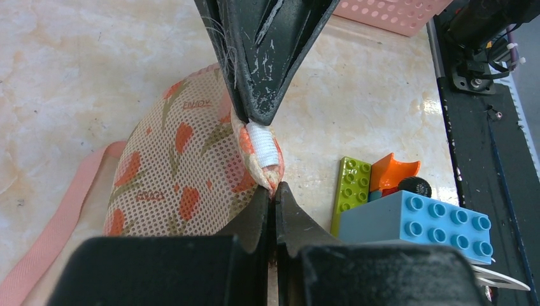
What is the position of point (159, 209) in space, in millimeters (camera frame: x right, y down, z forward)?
(-75, 37, 178)

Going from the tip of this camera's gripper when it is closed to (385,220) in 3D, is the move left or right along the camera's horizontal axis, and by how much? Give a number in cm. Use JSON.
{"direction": "right", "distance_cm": 7.5}

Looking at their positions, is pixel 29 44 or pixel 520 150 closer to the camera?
pixel 29 44

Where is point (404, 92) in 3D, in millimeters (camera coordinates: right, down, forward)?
(173, -81, 367)

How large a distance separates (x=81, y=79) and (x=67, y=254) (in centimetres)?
17.1

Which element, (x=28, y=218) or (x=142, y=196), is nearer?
(x=142, y=196)

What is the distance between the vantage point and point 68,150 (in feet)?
0.828

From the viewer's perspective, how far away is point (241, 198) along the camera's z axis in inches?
5.90

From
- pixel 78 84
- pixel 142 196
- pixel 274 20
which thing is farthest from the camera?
pixel 78 84

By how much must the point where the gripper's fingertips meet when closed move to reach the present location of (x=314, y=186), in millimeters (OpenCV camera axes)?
(43, 16, 142)

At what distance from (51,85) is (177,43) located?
0.134 meters

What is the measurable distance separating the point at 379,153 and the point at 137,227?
26.1 cm

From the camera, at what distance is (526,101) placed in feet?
1.324

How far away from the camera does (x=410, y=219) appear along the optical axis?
0.170 m

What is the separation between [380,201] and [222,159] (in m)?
0.117

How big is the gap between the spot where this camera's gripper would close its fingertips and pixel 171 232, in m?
0.074

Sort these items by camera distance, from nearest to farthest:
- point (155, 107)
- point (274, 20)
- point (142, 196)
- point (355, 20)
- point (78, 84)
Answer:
point (274, 20)
point (142, 196)
point (155, 107)
point (78, 84)
point (355, 20)

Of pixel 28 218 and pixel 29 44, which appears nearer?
pixel 28 218

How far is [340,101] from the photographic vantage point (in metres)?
0.338

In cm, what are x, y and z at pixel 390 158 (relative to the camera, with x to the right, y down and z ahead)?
(11.4, 0.5, 26.9)

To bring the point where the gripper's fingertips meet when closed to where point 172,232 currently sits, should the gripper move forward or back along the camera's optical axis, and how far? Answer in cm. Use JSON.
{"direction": "forward", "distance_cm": 2.1}

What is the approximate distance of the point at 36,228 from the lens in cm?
22.5

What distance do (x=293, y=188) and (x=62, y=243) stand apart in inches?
8.20

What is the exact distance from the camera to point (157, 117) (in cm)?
20.7

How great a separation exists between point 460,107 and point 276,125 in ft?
0.863

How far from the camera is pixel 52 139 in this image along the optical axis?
253mm

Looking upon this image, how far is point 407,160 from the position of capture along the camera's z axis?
1.076 feet
